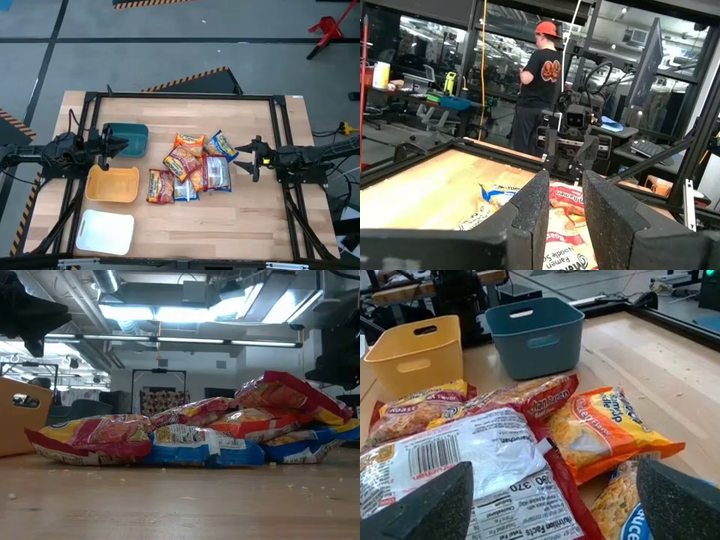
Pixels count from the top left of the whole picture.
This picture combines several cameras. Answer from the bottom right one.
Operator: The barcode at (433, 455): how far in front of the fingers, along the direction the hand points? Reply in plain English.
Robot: 7 cm in the pointing direction.
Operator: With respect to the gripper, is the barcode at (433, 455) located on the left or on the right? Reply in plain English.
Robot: Left, I think.
